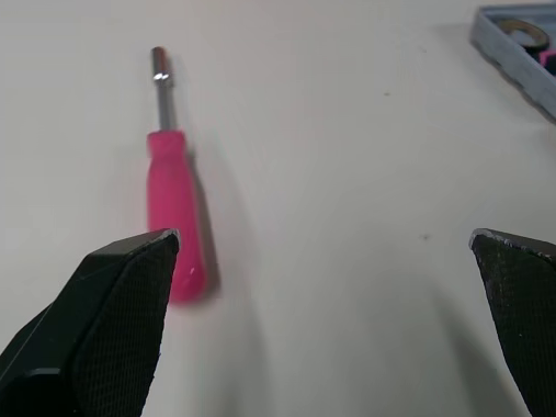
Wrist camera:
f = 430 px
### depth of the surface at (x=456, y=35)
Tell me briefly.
Roughly 31.5 centimetres from the viewpoint.

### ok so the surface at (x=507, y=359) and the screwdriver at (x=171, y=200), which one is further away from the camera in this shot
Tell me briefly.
It would be the screwdriver at (x=171, y=200).

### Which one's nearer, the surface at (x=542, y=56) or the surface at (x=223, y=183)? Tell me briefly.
The surface at (x=223, y=183), it seems.

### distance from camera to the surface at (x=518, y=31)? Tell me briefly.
I'd say 30.8 centimetres.

